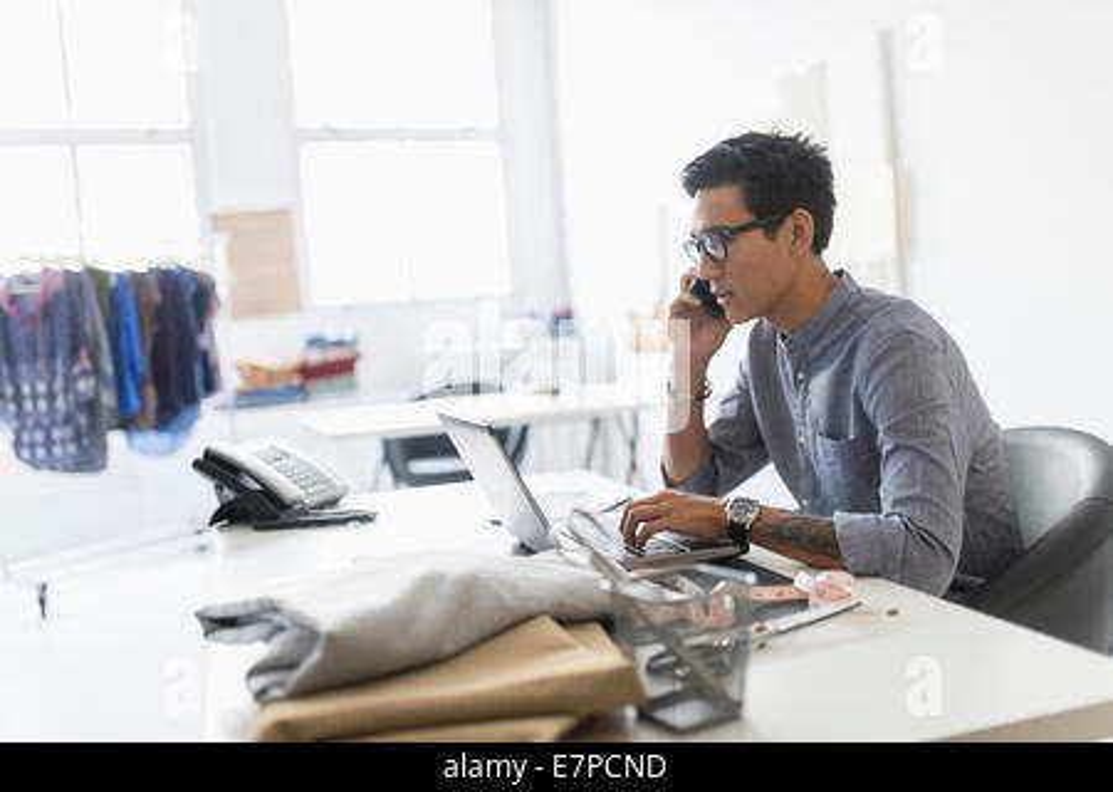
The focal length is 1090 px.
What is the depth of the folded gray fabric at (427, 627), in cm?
104.5
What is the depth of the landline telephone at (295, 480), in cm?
207.8
